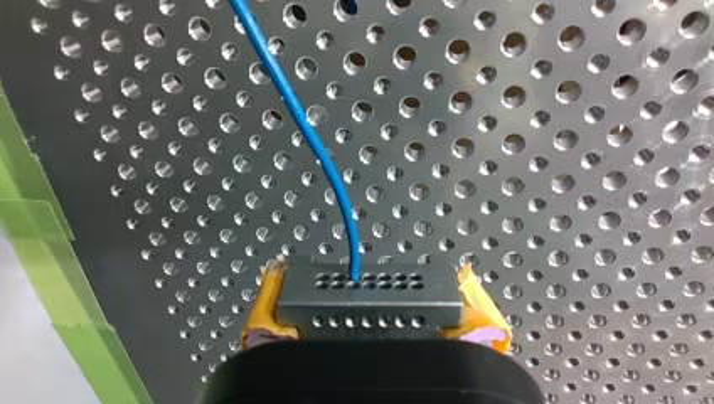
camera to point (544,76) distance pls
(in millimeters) 193 mm
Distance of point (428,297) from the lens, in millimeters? 114 mm
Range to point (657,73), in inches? 7.3 in
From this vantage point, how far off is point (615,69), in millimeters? 188 mm
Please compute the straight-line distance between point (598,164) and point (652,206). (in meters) 0.032 m
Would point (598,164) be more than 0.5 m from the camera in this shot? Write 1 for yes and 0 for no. 0
